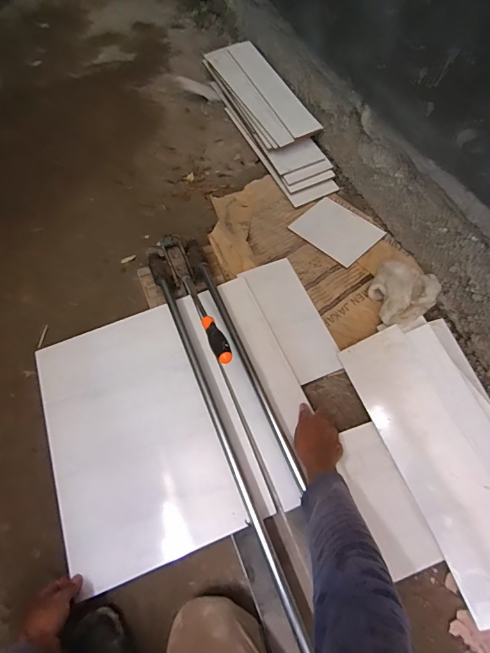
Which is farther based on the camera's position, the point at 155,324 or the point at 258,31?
the point at 258,31

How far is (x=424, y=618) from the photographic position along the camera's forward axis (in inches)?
25.50

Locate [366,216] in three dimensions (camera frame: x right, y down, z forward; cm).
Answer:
(33.7, -30.7, 105.2)

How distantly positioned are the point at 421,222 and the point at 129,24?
1.593m

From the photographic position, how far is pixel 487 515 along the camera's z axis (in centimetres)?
65.6

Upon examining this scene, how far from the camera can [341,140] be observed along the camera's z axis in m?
1.041

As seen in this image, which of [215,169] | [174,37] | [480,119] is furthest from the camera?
[174,37]

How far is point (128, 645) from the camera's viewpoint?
647 millimetres

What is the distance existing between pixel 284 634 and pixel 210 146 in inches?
49.61

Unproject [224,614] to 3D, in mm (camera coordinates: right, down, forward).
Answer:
(-31, 432, 568)

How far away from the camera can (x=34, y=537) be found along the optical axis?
0.715 metres

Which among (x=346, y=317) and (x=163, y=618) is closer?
(x=163, y=618)

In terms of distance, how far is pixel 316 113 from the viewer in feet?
3.563

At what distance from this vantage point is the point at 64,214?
1.118 meters

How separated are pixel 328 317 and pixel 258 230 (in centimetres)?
32.9

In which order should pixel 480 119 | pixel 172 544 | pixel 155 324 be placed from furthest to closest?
pixel 155 324 → pixel 172 544 → pixel 480 119

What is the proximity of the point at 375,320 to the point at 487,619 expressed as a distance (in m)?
0.568

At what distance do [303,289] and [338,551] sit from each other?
60.8cm

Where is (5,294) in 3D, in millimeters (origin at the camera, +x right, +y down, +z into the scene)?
(-621, -84, 982)

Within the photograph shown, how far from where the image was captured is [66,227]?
109.5cm

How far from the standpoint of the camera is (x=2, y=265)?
1029 millimetres

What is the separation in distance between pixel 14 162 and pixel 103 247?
1.556 ft

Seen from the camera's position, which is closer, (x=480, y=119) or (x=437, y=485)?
(x=480, y=119)
